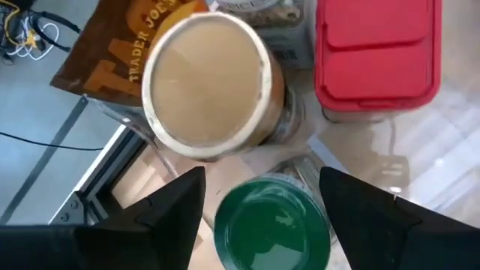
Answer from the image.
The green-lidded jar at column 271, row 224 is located 2.5 centimeters from the end effector's fingertips.
